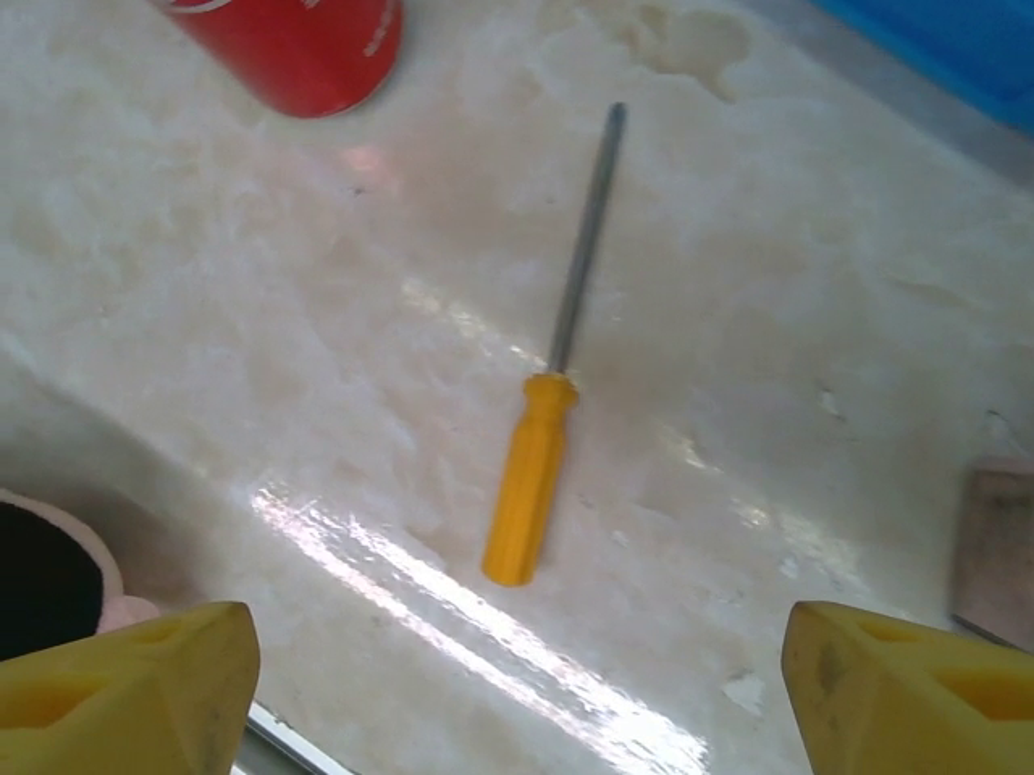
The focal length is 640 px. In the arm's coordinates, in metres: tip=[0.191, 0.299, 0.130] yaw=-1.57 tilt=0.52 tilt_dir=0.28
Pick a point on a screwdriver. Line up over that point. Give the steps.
Screwdriver: pixel (537, 443)
Where the gripper would land: (575, 516)
Offset right in the image: about -0.011 m
Offset up in the image: about 0.025 m
Image right, in the arm's axes = (cos(yaw), sin(yaw)) = (cos(-1.57), sin(-1.57)) = (0.001, -1.000)
Image up, in the arm's axes = (-sin(yaw), cos(yaw)) = (1.000, 0.001)
Move = offset right * image right + offset up * image up = -0.011 * (0.001, -1.000) + 0.025 * (1.000, 0.001) = (0.025, 0.011) m
Target = tip + move = (0.191, 0.299) + (0.025, 0.011) = (0.216, 0.310) m
Distance to move = sqrt(0.025^2 + 0.011^2) = 0.027 m
Lined up before the move (within 0.02 m)? 0.027 >= 0.02, so no
